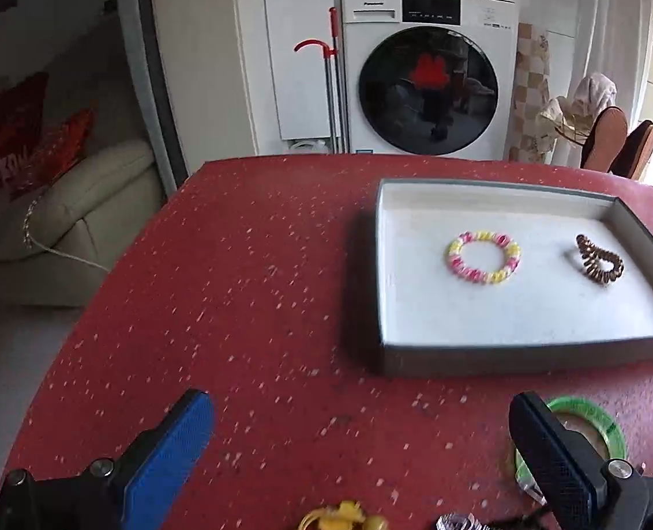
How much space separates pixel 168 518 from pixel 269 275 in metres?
0.214

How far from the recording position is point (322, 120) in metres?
1.272

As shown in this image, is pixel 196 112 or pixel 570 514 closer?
pixel 570 514

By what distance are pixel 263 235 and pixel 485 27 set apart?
44.09 inches

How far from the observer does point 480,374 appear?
0.206 meters

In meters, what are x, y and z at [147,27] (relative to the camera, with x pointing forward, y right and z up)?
(0.798, -0.553, 0.718)

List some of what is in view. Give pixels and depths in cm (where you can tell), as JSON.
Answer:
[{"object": "brown coil hair tie", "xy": [600, 261]}, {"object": "red speckled table", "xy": [254, 300], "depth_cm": 29.1}, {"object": "pink-and-yellow bead bracelet", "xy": [483, 258]}]

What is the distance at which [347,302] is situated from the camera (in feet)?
0.914

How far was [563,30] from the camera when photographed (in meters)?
0.897

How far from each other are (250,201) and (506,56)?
1.105 metres

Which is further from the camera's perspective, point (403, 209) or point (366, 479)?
point (403, 209)

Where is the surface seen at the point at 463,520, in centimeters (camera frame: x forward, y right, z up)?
(13.8, 6.8, -13.1)

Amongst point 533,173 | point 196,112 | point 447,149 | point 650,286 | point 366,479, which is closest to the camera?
point 366,479

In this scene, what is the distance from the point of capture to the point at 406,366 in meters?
0.206

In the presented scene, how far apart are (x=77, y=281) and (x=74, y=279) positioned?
0.012m

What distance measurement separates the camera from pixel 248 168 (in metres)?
0.506

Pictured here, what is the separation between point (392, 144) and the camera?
1264mm

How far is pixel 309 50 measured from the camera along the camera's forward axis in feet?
3.600
